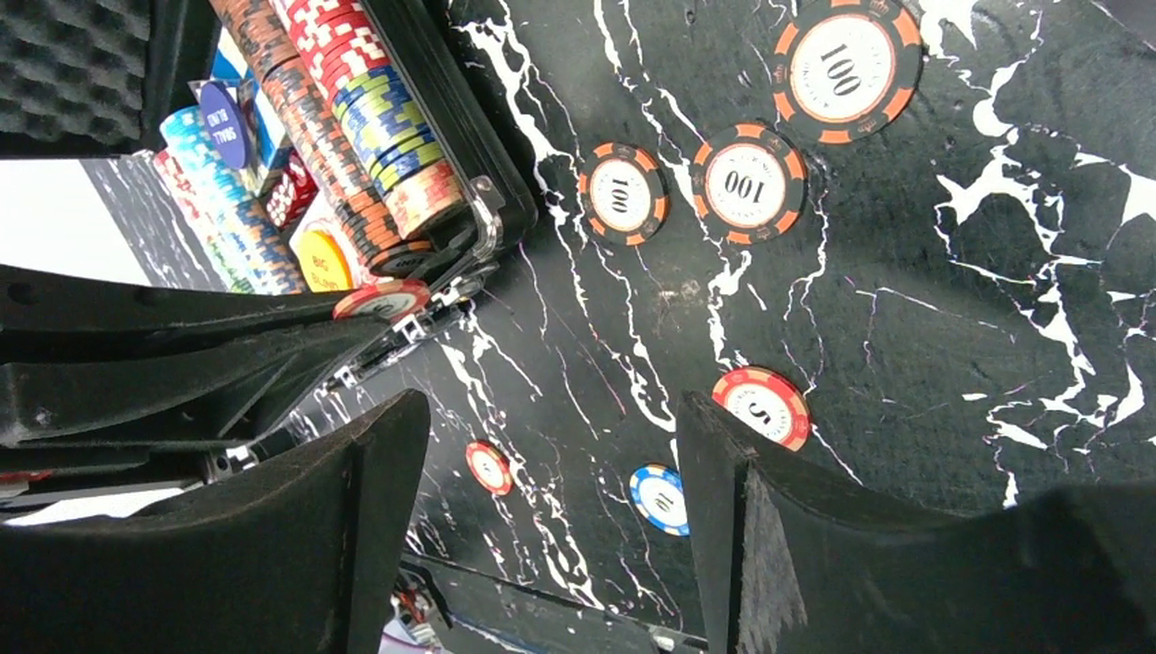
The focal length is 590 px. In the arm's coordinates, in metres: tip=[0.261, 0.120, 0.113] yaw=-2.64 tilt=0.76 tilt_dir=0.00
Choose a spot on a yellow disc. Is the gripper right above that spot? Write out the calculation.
Yellow disc: at (319, 251)
Going straight down, the gripper lands at: (730, 273)
Gap right in the picture ≈ -0.222 m
Gap up in the picture ≈ -0.035 m (measured parallel to the ground, though from here the point appears above the landing spot)
Picture right, in the arm's axes = (cos(yaw), sin(yaw)) = (cos(-2.64), sin(-2.64)) = (-0.877, -0.481)
Picture up, in the arm's axes = (-sin(yaw), cos(yaw)) = (0.481, -0.877)
Move = gap right × picture right + gap up × picture up = -0.222 × (-0.877, -0.481) + (-0.035) × (0.481, -0.877) = (0.178, 0.137) m
Target = tip + move = (0.261, 0.120) + (0.178, 0.137) = (0.439, 0.257) m
Distance to move = √(0.178² + 0.137²) = 0.225 m
Lined up (within 0.02 m)? 0.225 ≥ 0.02, so no
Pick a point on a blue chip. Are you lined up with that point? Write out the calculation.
Blue chip: at (656, 483)
Going straight down, the gripper lands at: (730, 273)
Gap right in the picture ≈ -0.022 m
Gap up in the picture ≈ -0.117 m
Picture right, in the arm's axes = (cos(yaw), sin(yaw)) = (cos(-2.64), sin(-2.64)) = (-0.877, -0.481)
Picture up, in the arm's axes = (-sin(yaw), cos(yaw)) = (0.481, -0.877)
Move = gap right × picture right + gap up × picture up = -0.022 × (-0.877, -0.481) + (-0.117) × (0.481, -0.877) = (-0.037, 0.113) m
Target = tip + move = (0.261, 0.120) + (-0.037, 0.113) = (0.224, 0.233) m
Distance to move = √((-0.037)² + 0.113²) = 0.119 m
Lined up (within 0.02 m)? 0.119 ≥ 0.02, so no
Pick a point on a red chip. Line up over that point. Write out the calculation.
Red chip: at (487, 462)
Going straight down, the gripper lands at: (730, 273)
Gap right in the picture ≈ -0.146 m
Gap up in the picture ≈ -0.175 m
Picture right, in the arm's axes = (cos(yaw), sin(yaw)) = (cos(-2.64), sin(-2.64)) = (-0.877, -0.481)
Picture up, in the arm's axes = (-sin(yaw), cos(yaw)) = (0.481, -0.877)
Move = gap right × picture right + gap up × picture up = -0.146 × (-0.877, -0.481) + (-0.175) × (0.481, -0.877) = (0.044, 0.224) m
Target = tip + move = (0.261, 0.120) + (0.044, 0.224) = (0.305, 0.344) m
Distance to move = √(0.044² + 0.224²) = 0.228 m
Lined up to begin with (within 0.02 m)? 0.228 ≥ 0.02, so no
